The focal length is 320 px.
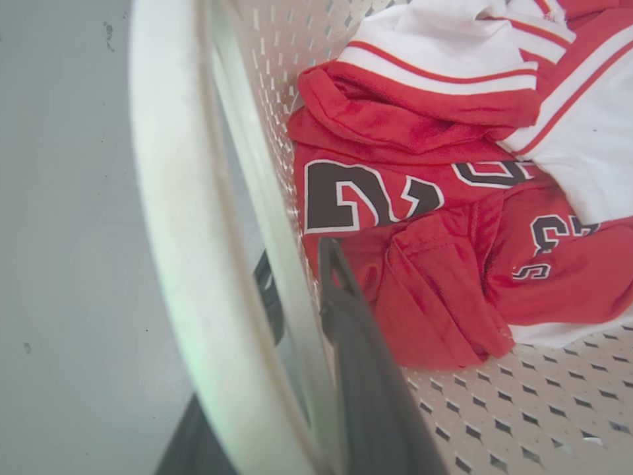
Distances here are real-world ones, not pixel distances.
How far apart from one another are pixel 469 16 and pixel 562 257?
0.151 meters

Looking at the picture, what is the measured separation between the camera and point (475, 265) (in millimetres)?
205

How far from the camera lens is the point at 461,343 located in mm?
197

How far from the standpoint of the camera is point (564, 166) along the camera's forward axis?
19.5 centimetres

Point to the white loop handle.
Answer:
(173, 197)

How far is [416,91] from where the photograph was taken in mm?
191

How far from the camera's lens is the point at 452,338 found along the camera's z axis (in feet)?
0.650

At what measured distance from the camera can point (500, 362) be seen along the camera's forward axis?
19.6 centimetres

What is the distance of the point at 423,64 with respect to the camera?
0.191m

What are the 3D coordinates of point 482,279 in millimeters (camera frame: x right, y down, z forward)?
(106, 27, 209)

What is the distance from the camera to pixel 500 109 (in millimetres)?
186

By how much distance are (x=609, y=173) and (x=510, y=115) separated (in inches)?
2.89

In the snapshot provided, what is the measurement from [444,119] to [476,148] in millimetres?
29

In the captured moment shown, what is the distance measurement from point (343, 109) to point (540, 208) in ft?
0.444

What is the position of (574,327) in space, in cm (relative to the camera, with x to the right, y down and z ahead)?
(16.0, 5.6, 20.1)
